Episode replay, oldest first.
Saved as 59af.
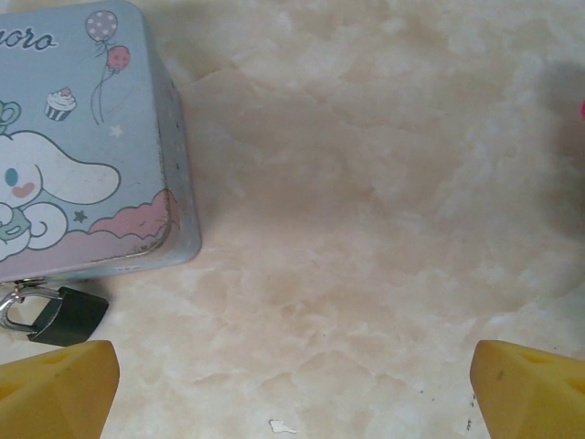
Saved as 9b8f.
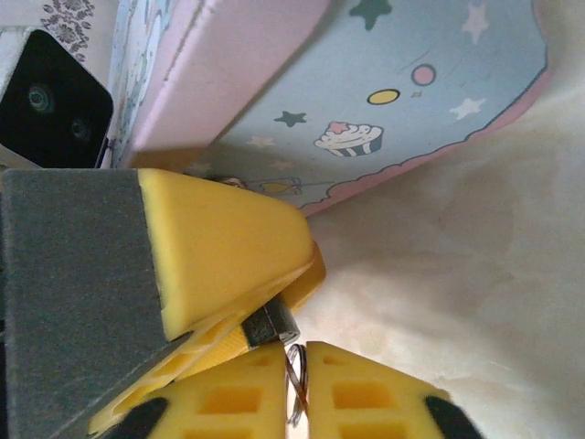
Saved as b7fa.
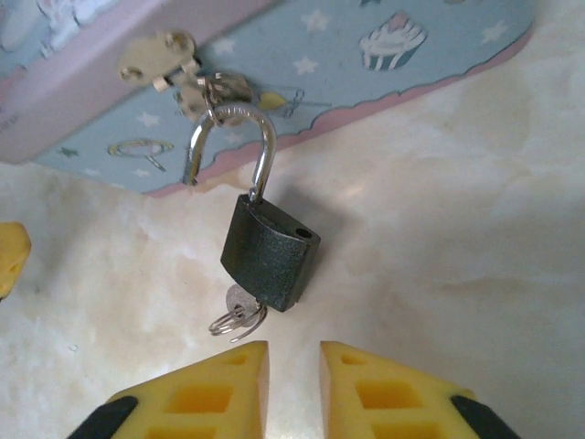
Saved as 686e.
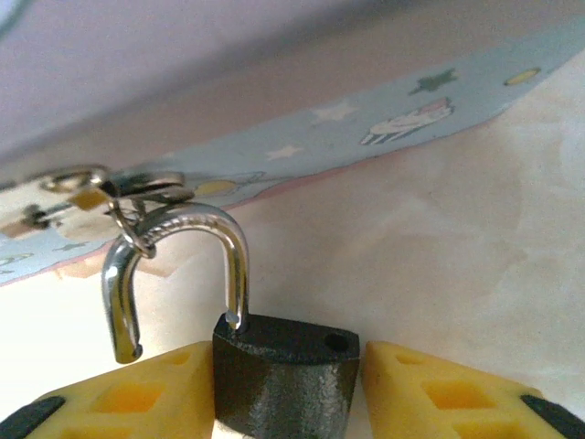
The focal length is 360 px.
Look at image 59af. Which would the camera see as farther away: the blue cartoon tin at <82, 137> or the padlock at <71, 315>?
My answer is the padlock.

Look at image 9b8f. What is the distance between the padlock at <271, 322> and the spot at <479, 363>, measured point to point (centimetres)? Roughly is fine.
Estimated: 6 centimetres.

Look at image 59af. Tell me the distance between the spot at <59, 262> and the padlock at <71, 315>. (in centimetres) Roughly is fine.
My estimate is 6 centimetres.

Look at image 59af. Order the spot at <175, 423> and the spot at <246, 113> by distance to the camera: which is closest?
The spot at <175, 423>.

